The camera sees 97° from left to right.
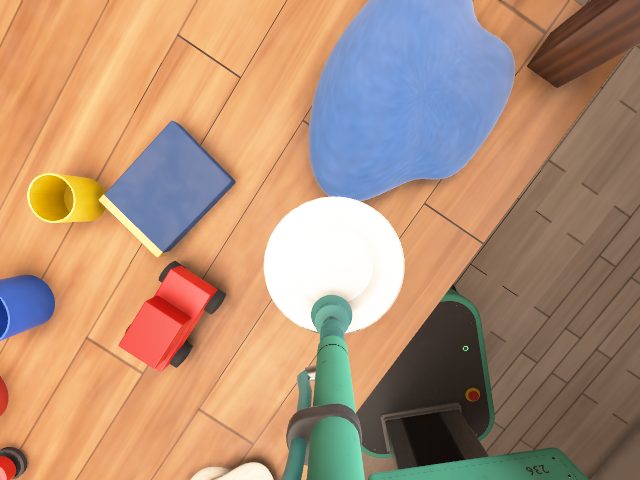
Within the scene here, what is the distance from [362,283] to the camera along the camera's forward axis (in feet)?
0.752

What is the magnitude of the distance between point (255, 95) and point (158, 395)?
1.518ft

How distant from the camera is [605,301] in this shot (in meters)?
1.159

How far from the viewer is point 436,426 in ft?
2.895

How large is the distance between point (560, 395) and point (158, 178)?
5.466ft

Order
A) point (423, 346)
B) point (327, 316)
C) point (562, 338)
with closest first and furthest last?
point (327, 316)
point (423, 346)
point (562, 338)

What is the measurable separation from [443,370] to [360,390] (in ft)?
2.174

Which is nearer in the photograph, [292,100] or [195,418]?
[292,100]

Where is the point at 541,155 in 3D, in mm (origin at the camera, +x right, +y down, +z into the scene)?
(294, -112, 376)

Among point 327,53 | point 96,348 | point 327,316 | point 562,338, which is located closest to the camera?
point 327,316

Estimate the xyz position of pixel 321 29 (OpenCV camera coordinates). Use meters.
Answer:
(0.002, -0.274, 0.370)

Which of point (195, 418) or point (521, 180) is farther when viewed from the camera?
point (195, 418)

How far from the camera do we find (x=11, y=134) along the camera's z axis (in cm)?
39.8

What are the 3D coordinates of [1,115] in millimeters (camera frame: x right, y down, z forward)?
(-445, -174, 396)

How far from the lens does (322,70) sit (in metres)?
0.341

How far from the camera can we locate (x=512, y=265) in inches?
45.53

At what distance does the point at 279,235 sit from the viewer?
8.68 inches

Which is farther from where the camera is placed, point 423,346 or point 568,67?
point 423,346

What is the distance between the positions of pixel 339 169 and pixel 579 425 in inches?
65.14

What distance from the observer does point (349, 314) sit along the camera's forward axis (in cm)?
22.2

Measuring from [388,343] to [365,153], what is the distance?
10.52 inches

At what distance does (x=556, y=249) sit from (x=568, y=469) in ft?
3.272

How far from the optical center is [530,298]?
1.168 m
